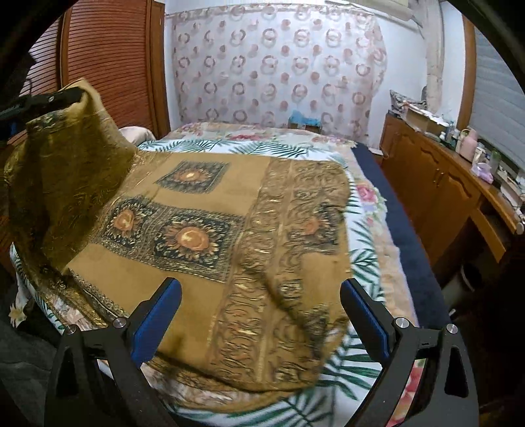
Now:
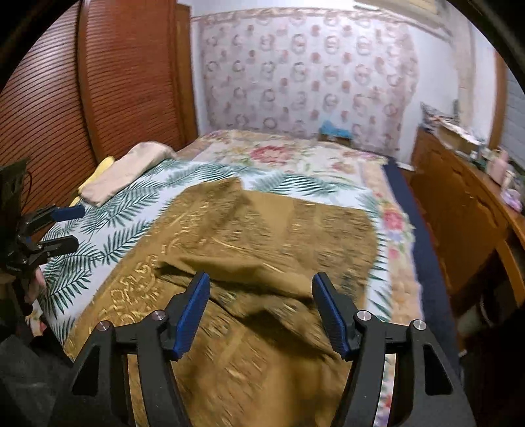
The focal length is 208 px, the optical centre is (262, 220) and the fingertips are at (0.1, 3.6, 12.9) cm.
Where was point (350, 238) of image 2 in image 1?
[323, 179]
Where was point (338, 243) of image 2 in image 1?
[312, 183]
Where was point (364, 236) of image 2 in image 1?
[336, 178]
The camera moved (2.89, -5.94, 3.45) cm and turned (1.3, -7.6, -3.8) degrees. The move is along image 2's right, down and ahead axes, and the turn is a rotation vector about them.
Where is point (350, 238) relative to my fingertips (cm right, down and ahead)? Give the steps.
Match in image 1: (323, 179)
Lens distortion: too large to triangulate
Depth by eye: about 22.8 cm
Right of the camera: about 10.3 cm
Down from the camera: about 2.1 cm
From the fingertips = (right, down, depth) - fingertips = (10.3, 2.1, 22.8) - (0.1, 3.6, 12.9) = (10.2, -1.5, 9.9) cm
Between the fingers? no
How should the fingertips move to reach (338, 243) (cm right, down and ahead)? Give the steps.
Match in image 1: (312, 183)
Lens distortion: small
With the camera's turn undone = (312, 183) rotated by (-1.3, 7.6, 3.8) degrees = (344, 191)
Disparity in y = 191 - 243 = -52 px
Pixels from centre = 191 - 220 = -29 px
Depth = (focal length * move down - pixels from centre * move ahead) / disparity = (208 * (-5.94) - (-29) * 3.45) / (-52) = (-1235.52 - (-100.05)) / (-52) = -1135.47 / (-52) = 21.8 cm
Right of the camera: about 8.5 cm
Down from the camera: about 2.6 cm
From the fingertips = (right, down, depth) - fingertips = (8.5, 2.6, 21.8) - (0.1, 3.6, 12.9) = (8.4, -1.0, 8.9) cm
Between the fingers? no
